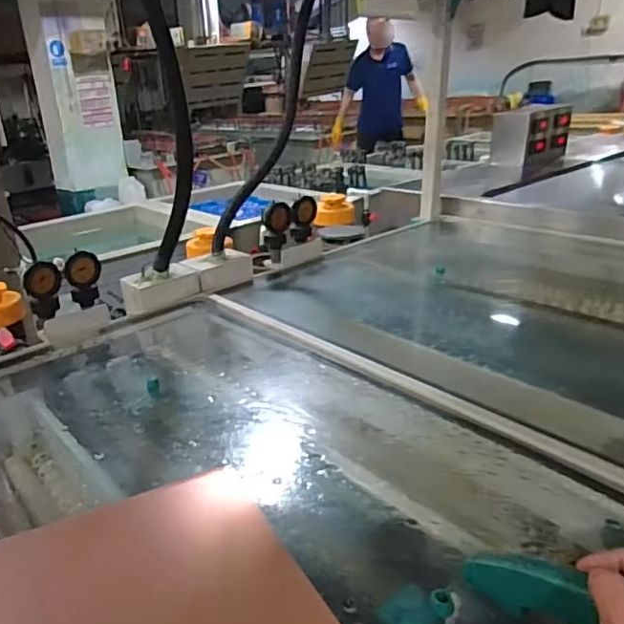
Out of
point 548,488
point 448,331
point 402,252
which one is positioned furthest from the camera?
point 402,252

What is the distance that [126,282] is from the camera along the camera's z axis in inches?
48.85

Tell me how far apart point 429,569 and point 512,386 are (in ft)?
1.441

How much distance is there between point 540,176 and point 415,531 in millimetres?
2114

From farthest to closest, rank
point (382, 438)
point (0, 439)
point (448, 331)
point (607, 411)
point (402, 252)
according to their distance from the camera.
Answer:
point (402, 252), point (448, 331), point (0, 439), point (607, 411), point (382, 438)

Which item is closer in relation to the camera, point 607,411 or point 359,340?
point 607,411

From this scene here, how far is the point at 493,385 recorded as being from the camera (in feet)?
3.111

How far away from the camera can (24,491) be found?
33.79 inches

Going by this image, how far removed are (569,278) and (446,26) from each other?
2.535 feet

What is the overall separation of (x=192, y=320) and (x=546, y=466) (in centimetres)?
79.7

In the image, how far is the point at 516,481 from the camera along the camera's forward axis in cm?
69.7

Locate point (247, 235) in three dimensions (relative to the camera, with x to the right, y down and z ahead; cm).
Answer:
(-32.6, -35.7, 265.3)

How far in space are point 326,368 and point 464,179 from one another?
149.7 cm

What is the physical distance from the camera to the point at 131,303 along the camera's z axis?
1.248 meters

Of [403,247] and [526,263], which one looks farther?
[526,263]

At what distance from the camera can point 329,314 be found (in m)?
1.169

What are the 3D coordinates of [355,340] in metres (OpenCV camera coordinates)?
(0.073, 0.057, 1.063)

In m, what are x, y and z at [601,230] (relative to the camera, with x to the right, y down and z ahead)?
(0.757, -0.210, 1.678)

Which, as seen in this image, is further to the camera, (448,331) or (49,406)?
(448,331)

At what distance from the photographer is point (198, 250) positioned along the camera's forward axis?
1611 mm

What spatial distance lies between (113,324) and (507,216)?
1241 mm

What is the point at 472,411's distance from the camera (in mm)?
837

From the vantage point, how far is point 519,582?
51.9cm
